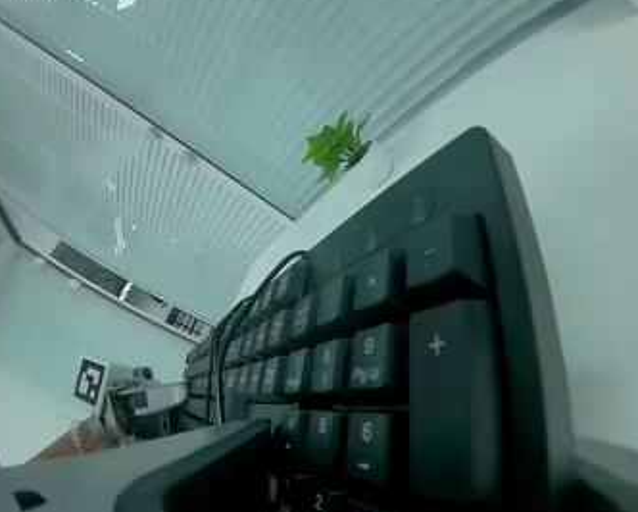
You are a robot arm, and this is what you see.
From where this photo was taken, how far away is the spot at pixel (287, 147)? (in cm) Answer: Its depth is about 55.8 cm.
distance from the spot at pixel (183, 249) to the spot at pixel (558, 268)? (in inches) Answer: Roughly 39.8 in in a straight line.
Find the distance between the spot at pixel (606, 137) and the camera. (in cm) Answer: Somewhere near 12.1 cm.
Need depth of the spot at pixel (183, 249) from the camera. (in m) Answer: The camera is 0.954 m from the spot at pixel (183, 249).
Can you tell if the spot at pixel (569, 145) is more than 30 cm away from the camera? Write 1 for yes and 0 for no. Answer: 0
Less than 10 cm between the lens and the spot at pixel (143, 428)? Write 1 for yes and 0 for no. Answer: 0
